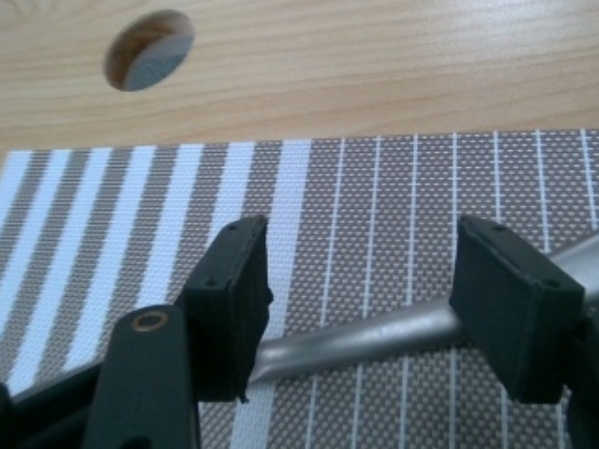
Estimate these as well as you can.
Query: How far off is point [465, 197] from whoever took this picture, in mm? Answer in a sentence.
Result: The distance from the camera to point [465, 197] is 124 mm.
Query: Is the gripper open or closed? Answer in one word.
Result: Open
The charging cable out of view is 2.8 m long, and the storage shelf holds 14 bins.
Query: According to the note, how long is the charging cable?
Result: 2.8 m
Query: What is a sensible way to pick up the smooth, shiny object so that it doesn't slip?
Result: Grip it firmly across its width.
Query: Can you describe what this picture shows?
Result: Two black gripper fingers are positioned over a silvery metal rod-like object on a striped woven mat, with a light wooden surface with a round hole behind it.
